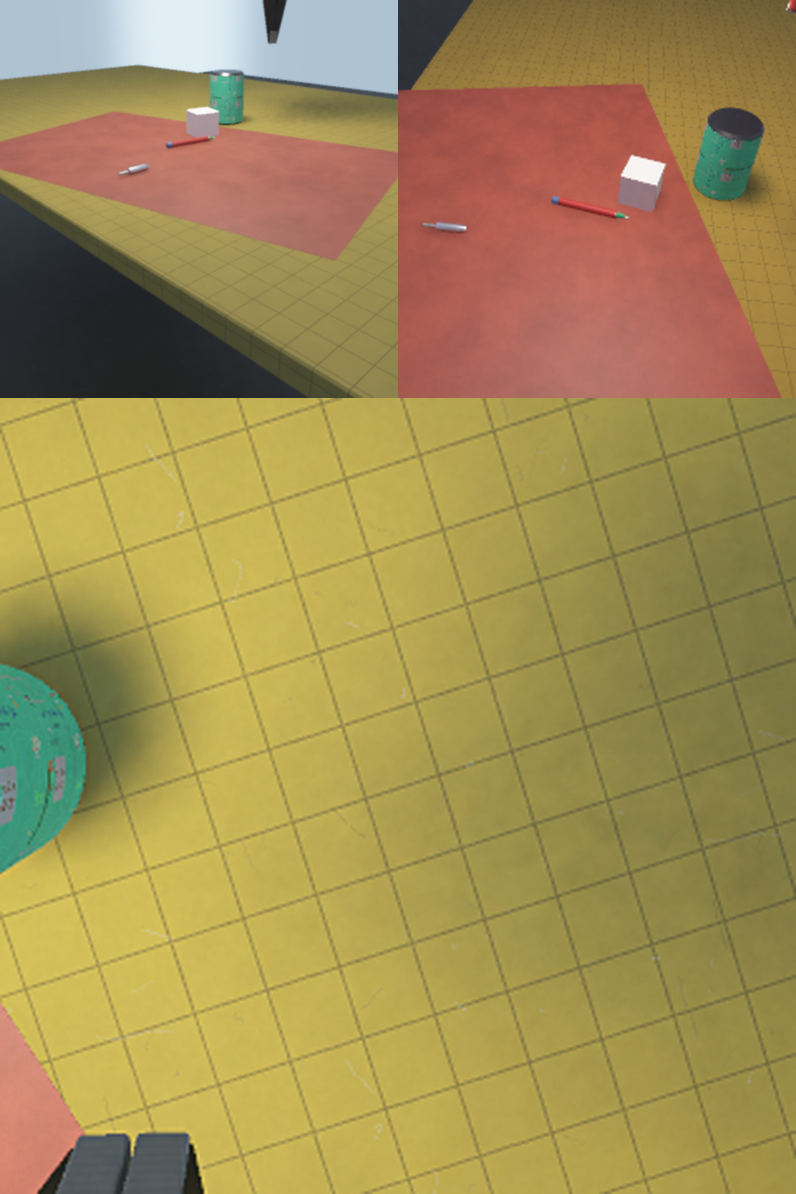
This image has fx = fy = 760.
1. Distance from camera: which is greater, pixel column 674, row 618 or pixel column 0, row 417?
Pixel column 674, row 618
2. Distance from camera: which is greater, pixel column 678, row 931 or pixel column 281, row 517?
Pixel column 678, row 931
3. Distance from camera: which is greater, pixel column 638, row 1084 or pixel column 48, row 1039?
Pixel column 638, row 1084
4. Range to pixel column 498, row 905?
~30.4 centimeters
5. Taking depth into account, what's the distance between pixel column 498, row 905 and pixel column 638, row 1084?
~8.8 centimeters
